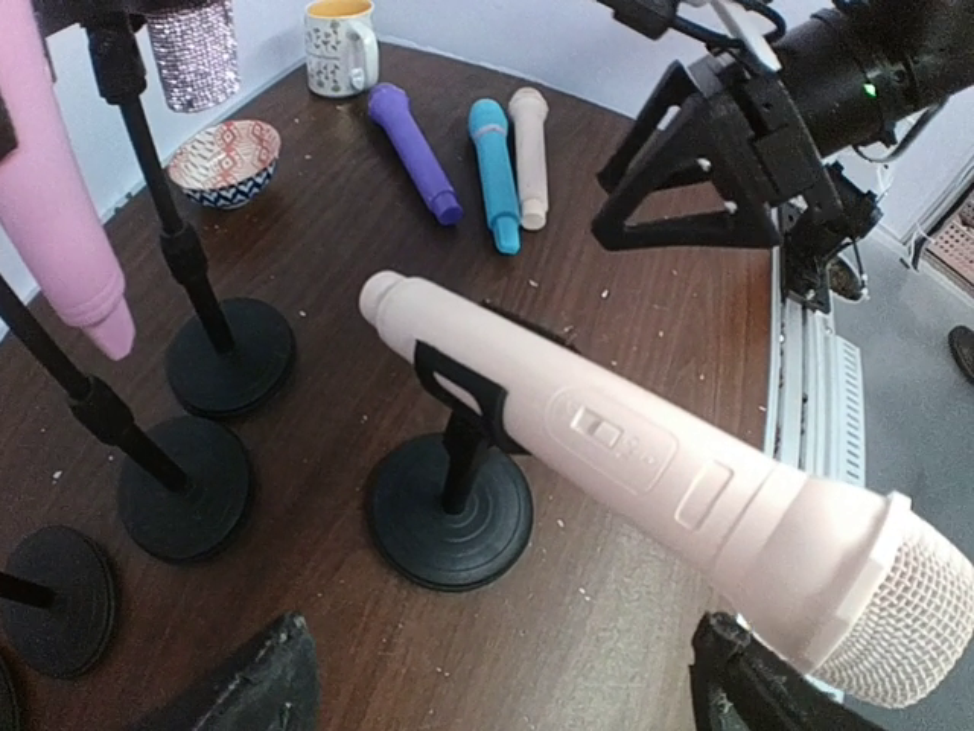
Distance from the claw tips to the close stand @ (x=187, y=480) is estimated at 302 millimetres.
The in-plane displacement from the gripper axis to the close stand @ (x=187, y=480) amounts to 218 millimetres left and 100 millimetres down.
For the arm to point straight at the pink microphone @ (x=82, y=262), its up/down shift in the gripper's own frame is 69 millimetres up.
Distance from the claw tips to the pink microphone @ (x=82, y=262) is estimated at 175 millimetres.
